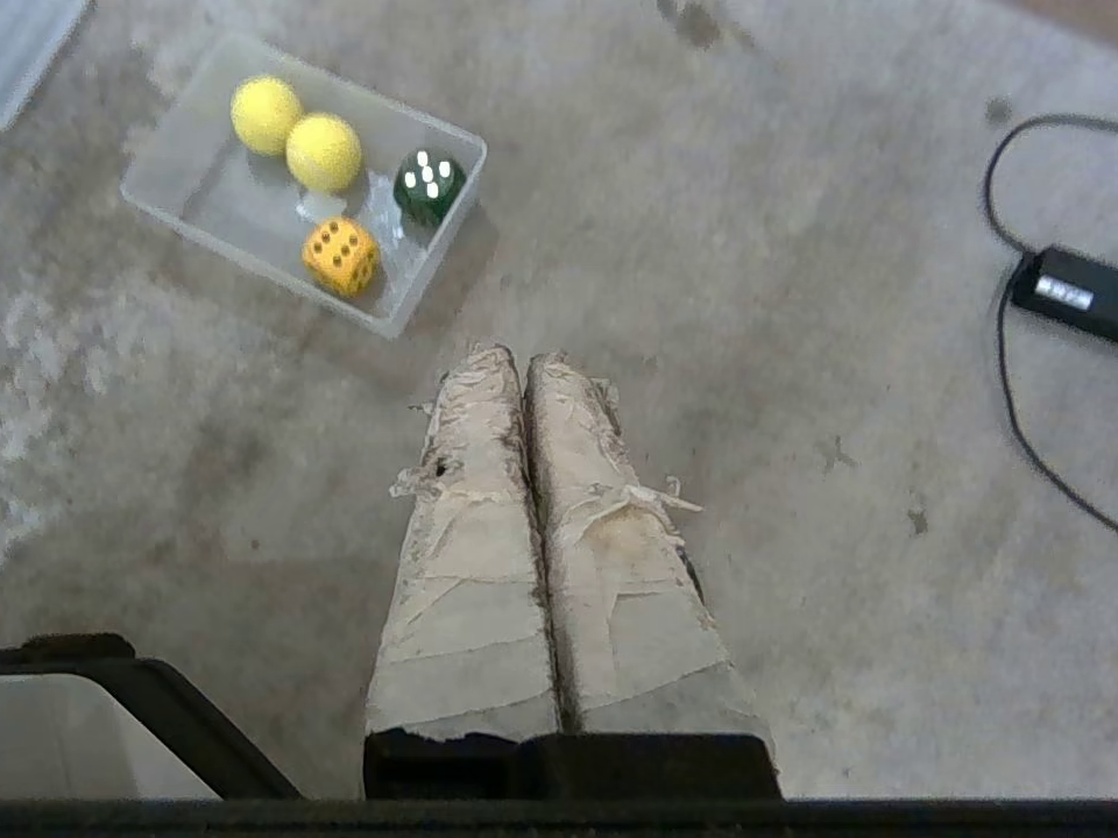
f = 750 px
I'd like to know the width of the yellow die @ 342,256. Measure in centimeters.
6.7 cm
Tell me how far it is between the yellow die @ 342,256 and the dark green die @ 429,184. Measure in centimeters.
9.6 cm
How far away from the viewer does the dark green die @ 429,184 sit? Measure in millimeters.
640 mm
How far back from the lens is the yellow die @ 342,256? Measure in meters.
0.635 m
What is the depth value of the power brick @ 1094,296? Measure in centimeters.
62.0 cm
